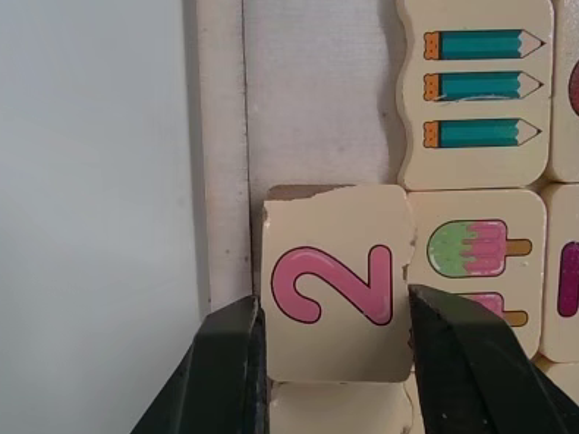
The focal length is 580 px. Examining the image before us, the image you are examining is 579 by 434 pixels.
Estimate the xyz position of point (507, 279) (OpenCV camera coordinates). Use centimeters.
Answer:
(4.2, 1.2, 11.1)

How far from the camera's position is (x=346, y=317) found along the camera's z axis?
101 mm

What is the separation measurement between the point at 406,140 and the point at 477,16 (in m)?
0.025

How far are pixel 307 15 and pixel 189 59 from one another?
0.022 meters

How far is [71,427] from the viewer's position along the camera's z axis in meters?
0.114

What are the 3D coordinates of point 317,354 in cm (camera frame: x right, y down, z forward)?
(0.5, 2.4, 10.1)

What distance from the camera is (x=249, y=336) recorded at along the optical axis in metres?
0.079

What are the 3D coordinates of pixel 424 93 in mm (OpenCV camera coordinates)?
(24, -22, 106)

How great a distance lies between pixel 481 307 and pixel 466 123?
0.037m

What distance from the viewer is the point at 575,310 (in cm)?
11.3

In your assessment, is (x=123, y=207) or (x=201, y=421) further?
(x=123, y=207)

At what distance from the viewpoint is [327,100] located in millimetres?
107

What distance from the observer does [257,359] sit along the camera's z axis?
79 mm

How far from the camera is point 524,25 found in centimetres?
10.5

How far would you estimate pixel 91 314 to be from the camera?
0.111 meters

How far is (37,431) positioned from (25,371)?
1.3 cm

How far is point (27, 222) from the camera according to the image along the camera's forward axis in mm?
108

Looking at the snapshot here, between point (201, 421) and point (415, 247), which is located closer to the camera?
point (201, 421)

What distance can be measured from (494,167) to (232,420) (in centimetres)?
7.1

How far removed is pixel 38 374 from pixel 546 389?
9.3 centimetres

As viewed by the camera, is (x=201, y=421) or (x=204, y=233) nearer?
(x=201, y=421)
